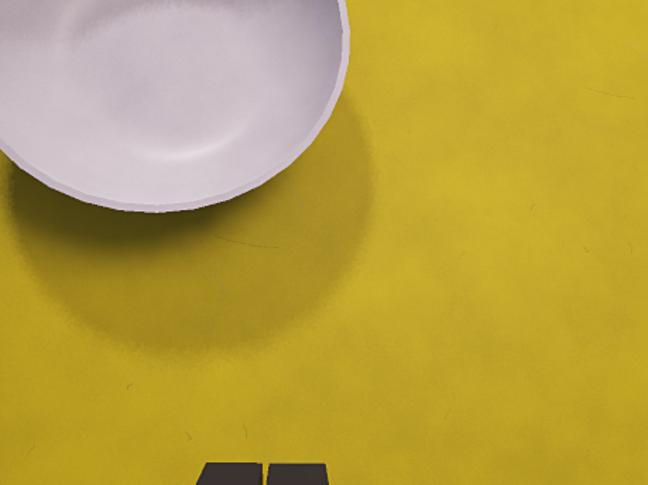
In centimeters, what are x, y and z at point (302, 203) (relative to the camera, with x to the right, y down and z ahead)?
(-0.9, -1.7, 28.8)

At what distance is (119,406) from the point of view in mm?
262

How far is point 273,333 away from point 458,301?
0.272ft

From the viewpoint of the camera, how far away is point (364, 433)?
0.27 meters

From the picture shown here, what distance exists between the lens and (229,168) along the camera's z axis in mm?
272

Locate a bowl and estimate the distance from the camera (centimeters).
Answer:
[151, 41], 29.1 centimeters

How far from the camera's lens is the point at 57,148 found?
0.26 m

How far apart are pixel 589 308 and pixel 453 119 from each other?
0.352 feet

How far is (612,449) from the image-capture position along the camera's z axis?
0.921ft

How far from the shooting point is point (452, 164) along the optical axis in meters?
0.30

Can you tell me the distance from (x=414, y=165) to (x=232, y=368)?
0.12m

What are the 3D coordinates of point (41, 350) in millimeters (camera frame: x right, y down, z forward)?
(-113, 43, 263)

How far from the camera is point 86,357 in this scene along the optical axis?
26.5 centimetres

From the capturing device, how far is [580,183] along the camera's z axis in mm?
305
